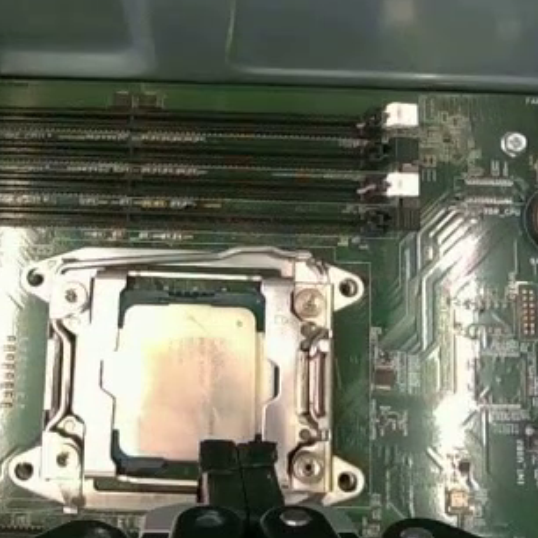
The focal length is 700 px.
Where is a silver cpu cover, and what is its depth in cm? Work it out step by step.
Pixel: (155, 373)
Endpoints: (46, 378), (331, 378)
Size in the image = 331 − 46 = 285 px
True size ≈ 8.2 cm
Depth = focal length × true size / size in the image = 700 × 8.2 / 285 = 20.1 cm
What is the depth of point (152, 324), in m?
0.20
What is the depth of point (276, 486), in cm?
12.8
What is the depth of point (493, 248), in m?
0.21
